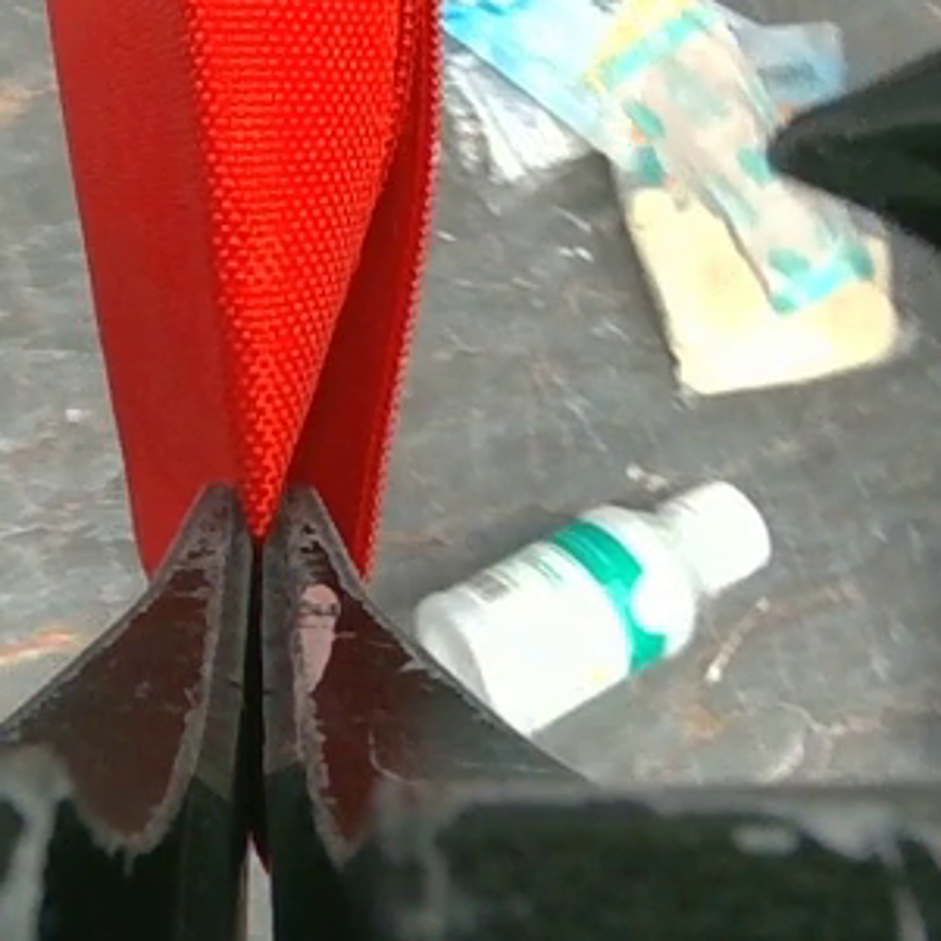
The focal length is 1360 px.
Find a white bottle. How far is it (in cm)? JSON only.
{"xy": [583, 608], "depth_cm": 35.9}
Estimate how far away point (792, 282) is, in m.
0.44
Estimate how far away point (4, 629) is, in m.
0.37
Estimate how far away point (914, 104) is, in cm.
28.5
